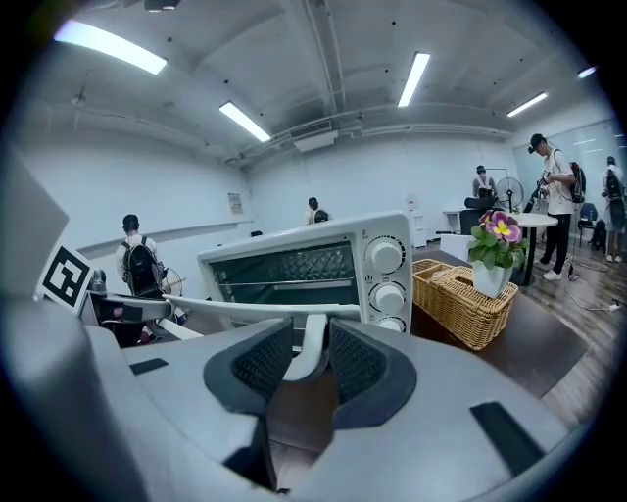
Okay, pixel (191, 184) versus pixel (274, 333): which one's closer to the camera?
A: pixel (274, 333) B: pixel (191, 184)
Answer: A
how far apart pixel (274, 333) and pixel (191, 184)
A: 3.42 metres B: 1.69 metres
Answer: A
How far is pixel (340, 141) from where the picture was taken?
A: 6.51 metres B: 3.14 metres C: 1.52 metres
Answer: B
